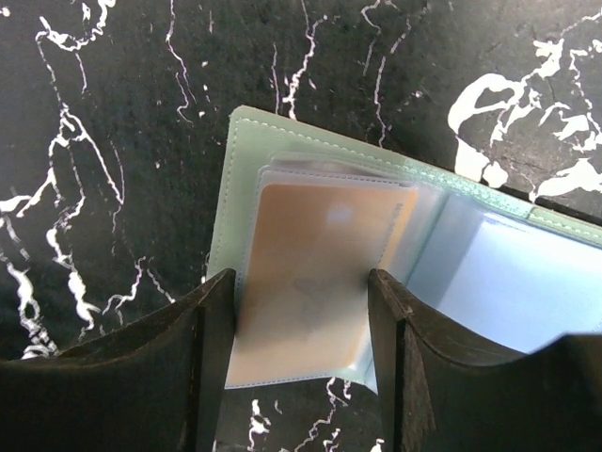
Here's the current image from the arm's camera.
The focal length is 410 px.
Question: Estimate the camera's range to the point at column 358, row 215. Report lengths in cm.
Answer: 13.2 centimetres

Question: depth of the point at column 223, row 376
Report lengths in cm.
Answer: 12.1 centimetres

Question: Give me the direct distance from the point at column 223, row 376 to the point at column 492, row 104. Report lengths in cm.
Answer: 11.3 centimetres

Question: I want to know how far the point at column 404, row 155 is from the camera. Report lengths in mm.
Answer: 132 millimetres

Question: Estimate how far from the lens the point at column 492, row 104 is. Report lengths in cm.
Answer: 11.9 centimetres

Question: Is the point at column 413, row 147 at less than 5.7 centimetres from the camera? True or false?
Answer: false

